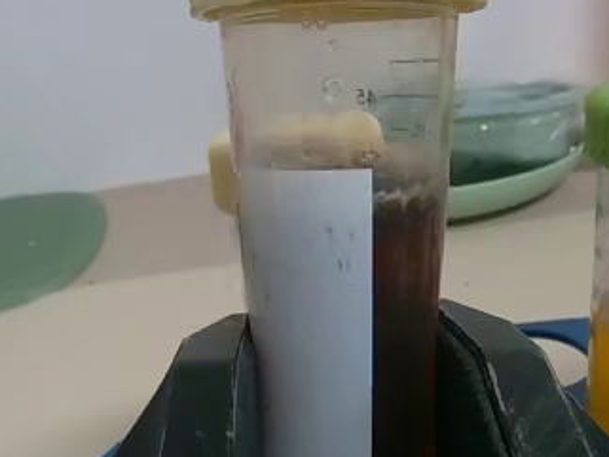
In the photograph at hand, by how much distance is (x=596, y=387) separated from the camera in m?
0.159

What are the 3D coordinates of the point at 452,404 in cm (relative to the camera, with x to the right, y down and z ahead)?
(1.6, 1.9, 8.1)

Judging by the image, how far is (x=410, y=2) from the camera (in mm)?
76

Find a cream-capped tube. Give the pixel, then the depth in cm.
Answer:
[332, 302], 8.0 cm

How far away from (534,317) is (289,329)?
0.246 meters

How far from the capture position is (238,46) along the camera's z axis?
8.2 cm

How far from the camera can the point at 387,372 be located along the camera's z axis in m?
0.082

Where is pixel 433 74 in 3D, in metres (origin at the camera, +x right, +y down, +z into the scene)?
(0.014, -0.016, 0.081)

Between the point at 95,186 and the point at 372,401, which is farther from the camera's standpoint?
the point at 95,186

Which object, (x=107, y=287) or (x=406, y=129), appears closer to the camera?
(x=406, y=129)

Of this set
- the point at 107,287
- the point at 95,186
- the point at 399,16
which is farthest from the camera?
the point at 95,186

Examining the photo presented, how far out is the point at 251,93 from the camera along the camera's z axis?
0.267 feet

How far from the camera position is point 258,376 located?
0.286 feet

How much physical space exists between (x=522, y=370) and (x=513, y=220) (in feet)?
1.142

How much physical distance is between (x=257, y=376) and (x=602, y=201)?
0.086 meters

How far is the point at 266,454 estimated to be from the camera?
88 mm

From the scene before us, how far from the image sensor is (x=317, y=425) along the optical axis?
8.3cm
